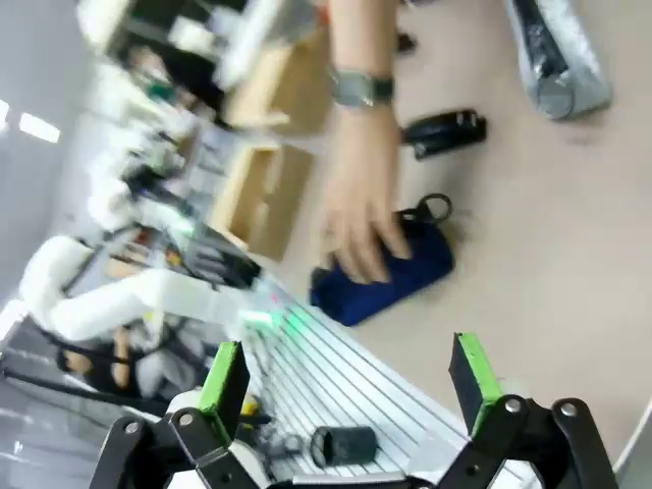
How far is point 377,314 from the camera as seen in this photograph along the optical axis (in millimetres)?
503

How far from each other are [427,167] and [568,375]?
1.078 feet

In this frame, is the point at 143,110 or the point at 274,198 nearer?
the point at 274,198

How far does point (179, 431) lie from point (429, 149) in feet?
1.54

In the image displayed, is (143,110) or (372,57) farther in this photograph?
(143,110)

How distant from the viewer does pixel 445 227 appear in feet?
1.44

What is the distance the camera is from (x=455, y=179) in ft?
1.45

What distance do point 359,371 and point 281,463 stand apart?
354 millimetres

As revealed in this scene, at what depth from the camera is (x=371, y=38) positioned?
0.32 m

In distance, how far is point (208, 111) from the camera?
2.38 meters

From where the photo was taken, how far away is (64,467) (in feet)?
8.68

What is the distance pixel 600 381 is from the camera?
237 mm

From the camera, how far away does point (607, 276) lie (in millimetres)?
258

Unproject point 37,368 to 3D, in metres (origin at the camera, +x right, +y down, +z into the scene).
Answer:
(-3.287, 1.324, 3.134)

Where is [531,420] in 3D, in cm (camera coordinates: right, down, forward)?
(5.7, 4.7, 8.4)

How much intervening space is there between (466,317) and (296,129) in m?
0.59

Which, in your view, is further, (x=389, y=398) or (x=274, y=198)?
(x=274, y=198)

